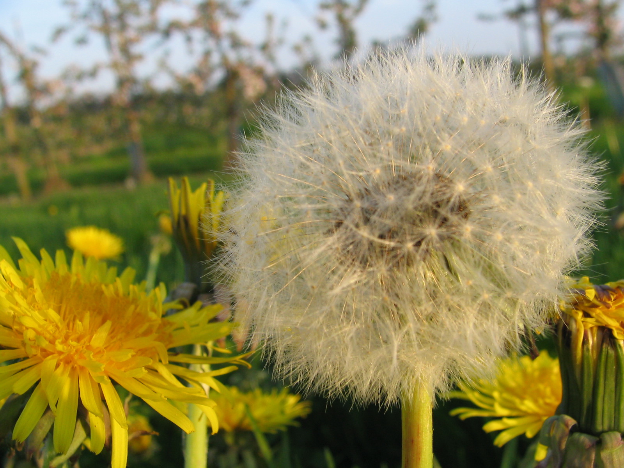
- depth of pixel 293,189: 10.2 cm
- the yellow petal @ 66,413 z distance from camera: 9.0 cm
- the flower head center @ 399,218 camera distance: 9.2 cm
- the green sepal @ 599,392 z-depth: 9.3 cm
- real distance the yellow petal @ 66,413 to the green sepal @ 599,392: 6.7 cm
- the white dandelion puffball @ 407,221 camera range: 9.2 cm
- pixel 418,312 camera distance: 9.1 cm
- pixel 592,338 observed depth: 9.3 cm
